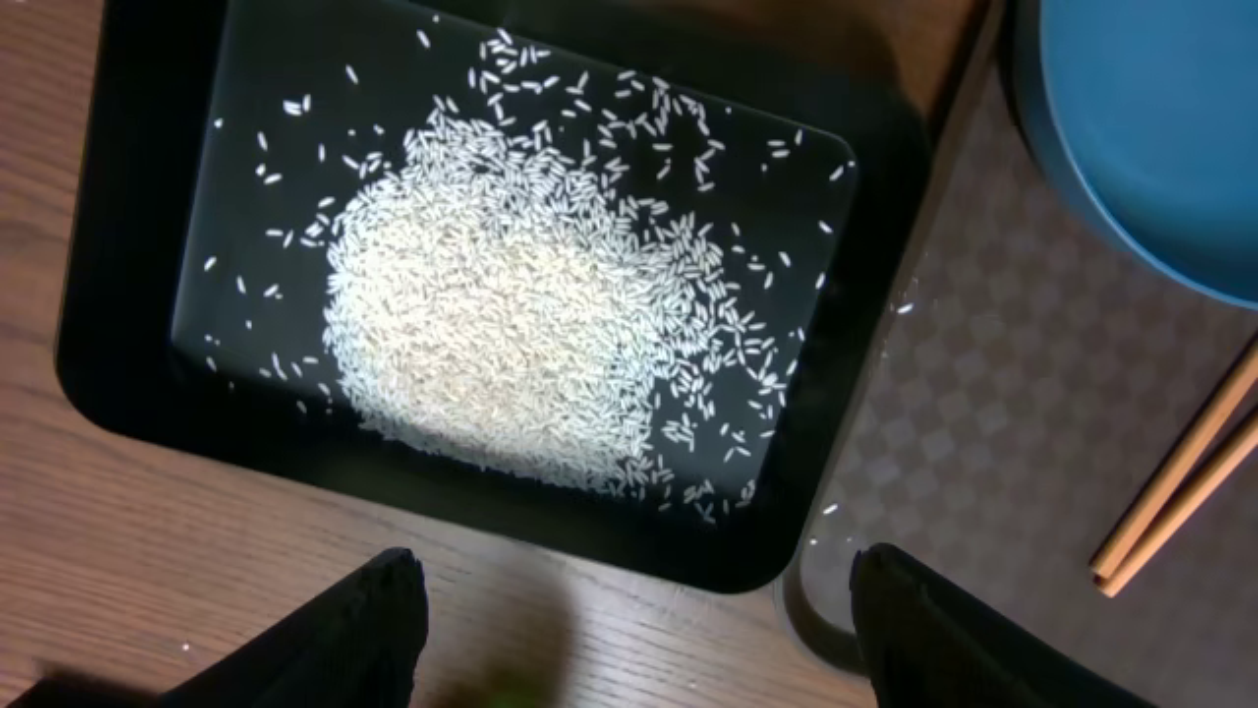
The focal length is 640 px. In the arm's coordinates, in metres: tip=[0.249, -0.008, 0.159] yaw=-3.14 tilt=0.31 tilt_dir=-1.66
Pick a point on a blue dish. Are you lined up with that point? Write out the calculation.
Blue dish: pixel (1133, 67)
Spot straight below the gripper: (618, 377)
Gap right in the picture ≈ 0.197 m
Gap up in the picture ≈ 0.124 m
Picture right, in the arm's axes = (cos(yaw), sin(yaw)) = (cos(-3.14), sin(-3.14)) = (-1.000, -0.002)
Picture up, in the arm's axes = (-sin(yaw), cos(yaw)) = (0.002, -1.000)
Move = gap right × picture right + gap up × picture up = 0.197 × (-1.000, -0.002) + 0.124 × (0.002, -1.000) = (-0.197, -0.124) m
Target = tip + move = (0.249, -0.008) + (-0.197, -0.124) = (0.052, -0.132) m
Distance to move = √((-0.197)² + (-0.124)²) = 0.233 m
Lined up (within 0.02 m)? 0.233 ≥ 0.02, so no
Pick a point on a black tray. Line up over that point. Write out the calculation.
Black tray: pixel (138, 384)
Spot straight below the gripper: (618, 377)
Gap right in the picture ≈ -0.186 m
Gap up in the picture ≈ -0.003 m
Picture right, in the arm's axes = (cos(yaw), sin(yaw)) = (cos(-3.14), sin(-3.14)) = (-1.000, -0.002)
Picture up, in the arm's axes = (-sin(yaw), cos(yaw)) = (0.002, -1.000)
Move = gap right × picture right + gap up × picture up = -0.186 × (-1.000, -0.002) + (-0.003) × (0.002, -1.000) = (0.186, 0.003) m
Target = tip + move = (0.249, -0.008) + (0.186, 0.003) = (0.435, -0.005) m
Distance to move = √(0.186² + 0.003²) = 0.186 m
Lined up to begin with (within 0.02 m)? 0.186 ≥ 0.02, so no
